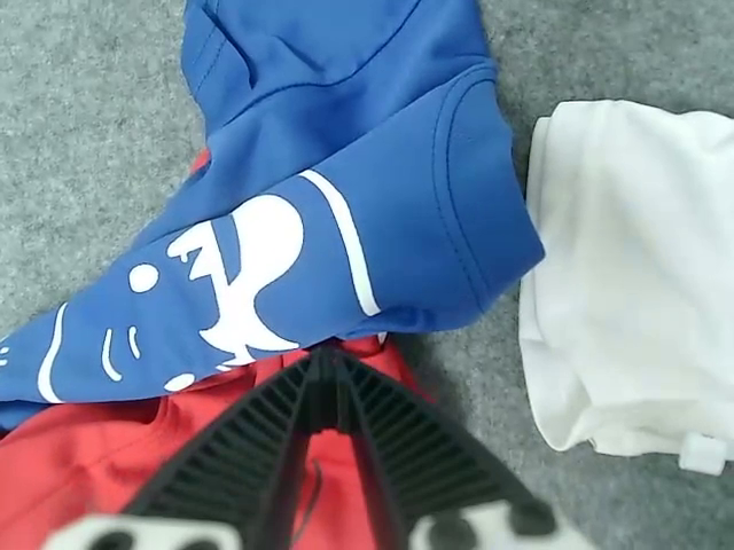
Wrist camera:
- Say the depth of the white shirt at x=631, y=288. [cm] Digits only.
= 18.7
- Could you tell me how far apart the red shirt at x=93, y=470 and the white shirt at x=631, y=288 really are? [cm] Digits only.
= 20.0
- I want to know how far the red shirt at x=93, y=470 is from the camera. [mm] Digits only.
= 181
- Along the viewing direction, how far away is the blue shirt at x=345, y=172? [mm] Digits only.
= 172
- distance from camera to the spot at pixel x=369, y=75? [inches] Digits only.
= 8.3
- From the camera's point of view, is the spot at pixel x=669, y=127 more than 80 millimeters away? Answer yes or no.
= Yes
